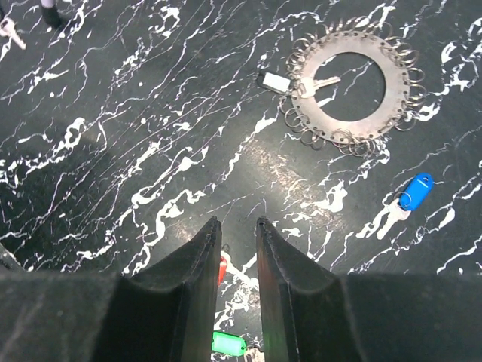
The metal disc would linger in the frame longest under a pan in which direction, right or left? Right
Taking max over x of the image's centre point and the metal disc, which would be picked, the centre or the object? The object
Counting pixel rows from the top of the image, which of the metal disc or the silver key located at (x=397, y=214) has the higher row index? The silver key
With the gripper at the image centre, which of its sides is less likely to bump the silver key located at (x=397, y=214), left or right? Left
